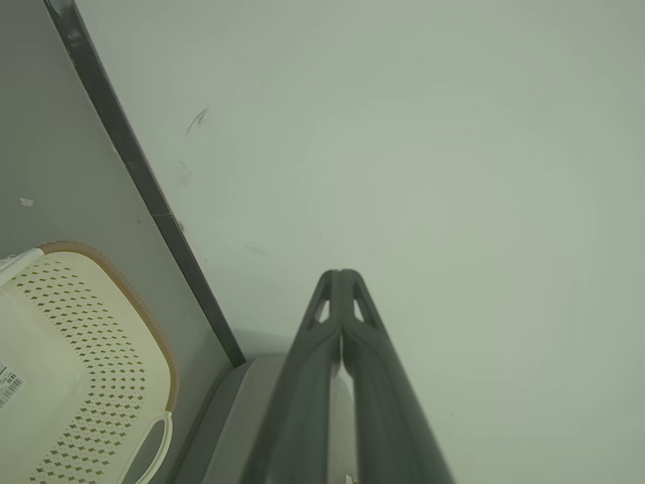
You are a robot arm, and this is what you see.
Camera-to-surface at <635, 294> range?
16.4 inches from the camera.
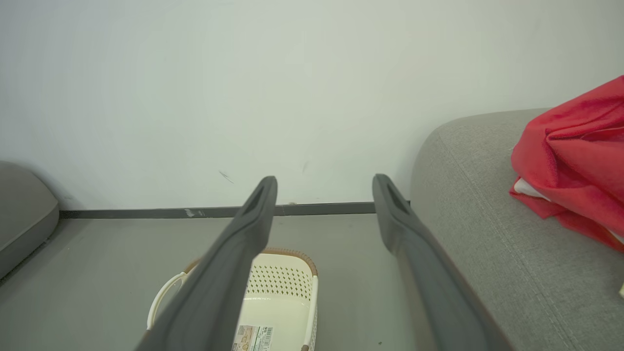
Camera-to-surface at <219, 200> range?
31.3 inches from the camera.
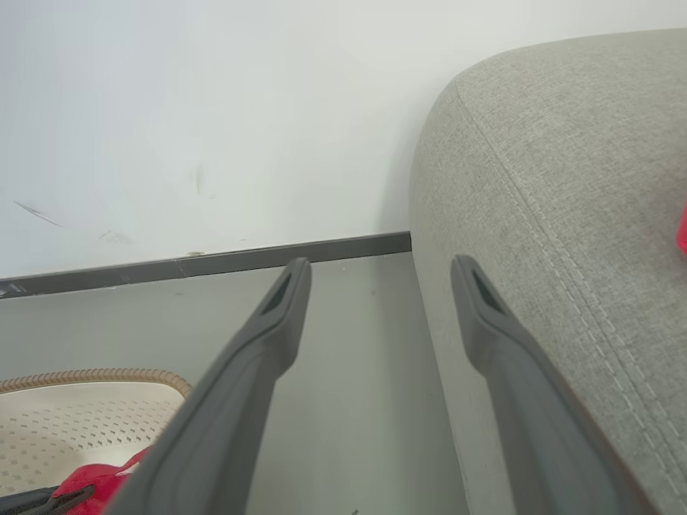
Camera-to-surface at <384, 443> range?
15.9 inches from the camera.
